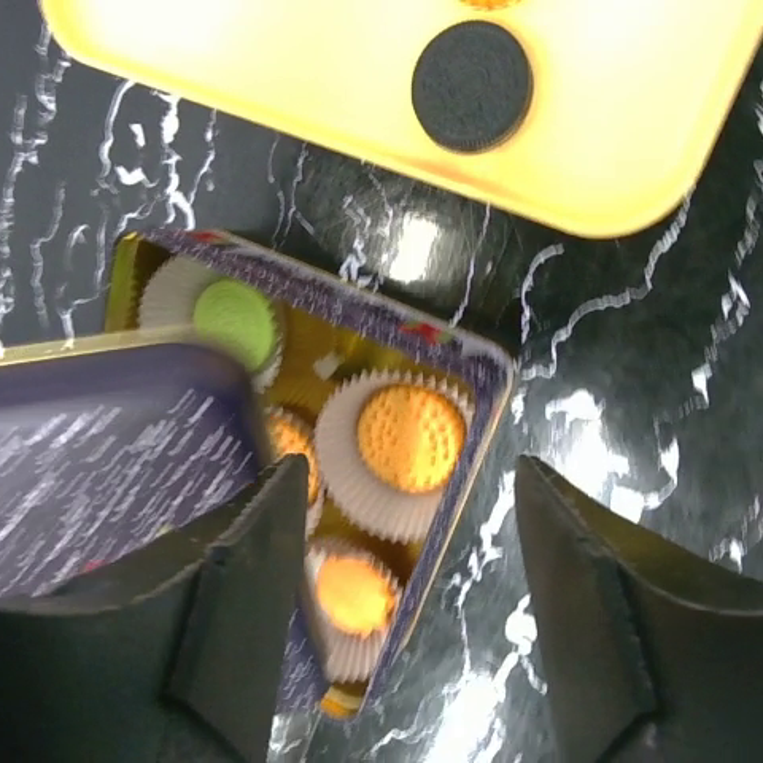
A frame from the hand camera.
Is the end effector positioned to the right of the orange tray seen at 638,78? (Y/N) N
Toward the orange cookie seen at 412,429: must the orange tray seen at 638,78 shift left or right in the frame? left
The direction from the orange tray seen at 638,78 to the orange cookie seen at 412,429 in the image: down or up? down
